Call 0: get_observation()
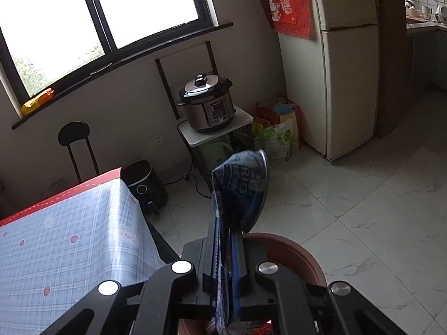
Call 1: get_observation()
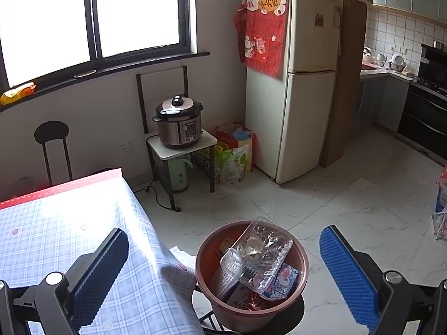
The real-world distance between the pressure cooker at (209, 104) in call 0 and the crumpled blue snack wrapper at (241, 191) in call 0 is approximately 44 inches.
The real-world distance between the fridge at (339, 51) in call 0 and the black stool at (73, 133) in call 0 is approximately 60 inches.
